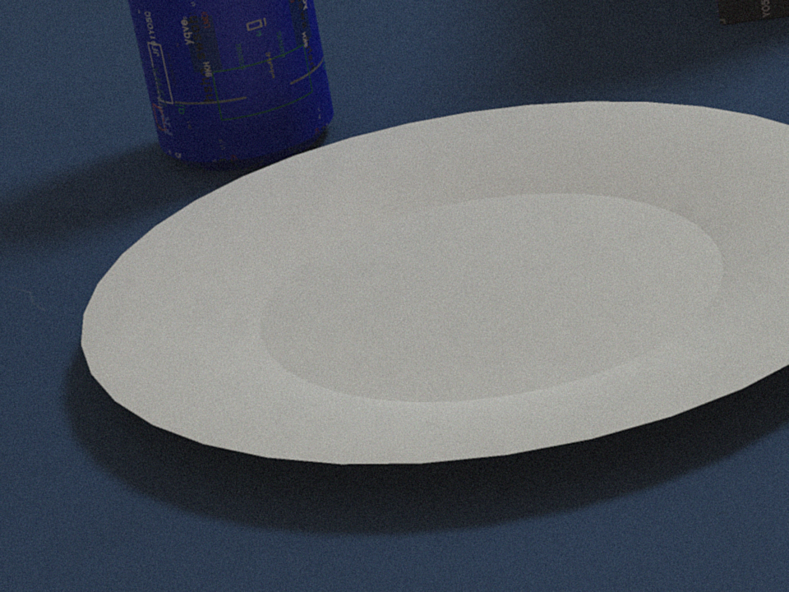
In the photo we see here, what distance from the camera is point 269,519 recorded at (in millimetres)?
521

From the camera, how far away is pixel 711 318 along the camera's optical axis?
566 mm

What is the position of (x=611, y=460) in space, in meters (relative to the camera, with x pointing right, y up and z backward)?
(0.052, -0.039, -0.521)

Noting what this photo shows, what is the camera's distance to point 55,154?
77.7cm

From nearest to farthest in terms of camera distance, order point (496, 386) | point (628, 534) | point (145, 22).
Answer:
point (628, 534)
point (496, 386)
point (145, 22)

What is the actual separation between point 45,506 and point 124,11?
41.8 centimetres

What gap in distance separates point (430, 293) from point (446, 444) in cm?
10.5

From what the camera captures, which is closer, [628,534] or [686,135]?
[628,534]

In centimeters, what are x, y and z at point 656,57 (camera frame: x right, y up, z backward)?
(9.2, 8.4, -76.8)

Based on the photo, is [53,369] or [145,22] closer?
[53,369]

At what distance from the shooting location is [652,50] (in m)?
0.776

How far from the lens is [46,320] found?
648 mm

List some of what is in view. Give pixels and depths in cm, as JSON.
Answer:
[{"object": "plate", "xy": [460, 286], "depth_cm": 61.3}]

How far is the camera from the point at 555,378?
0.554 m

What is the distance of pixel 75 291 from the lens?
26.12 inches

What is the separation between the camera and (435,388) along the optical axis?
1.836 ft

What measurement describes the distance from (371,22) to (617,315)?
0.305 m

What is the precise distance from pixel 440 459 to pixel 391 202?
7.03 inches
